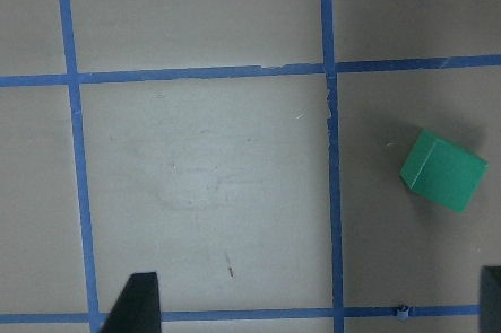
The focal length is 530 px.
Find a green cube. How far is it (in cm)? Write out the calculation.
Pixel: (441, 171)
Endpoints: (410, 155), (475, 189)
Apparent span = √((475 - 410)² + (189 - 155)²) = 73 px
Physical span ≈ 6.1 cm
Distance from the camera = focal length · physical span / apparent span = 530 · 6.1 / 73 = 44.3 cm
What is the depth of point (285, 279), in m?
0.517
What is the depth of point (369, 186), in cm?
50.0
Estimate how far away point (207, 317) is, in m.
0.526
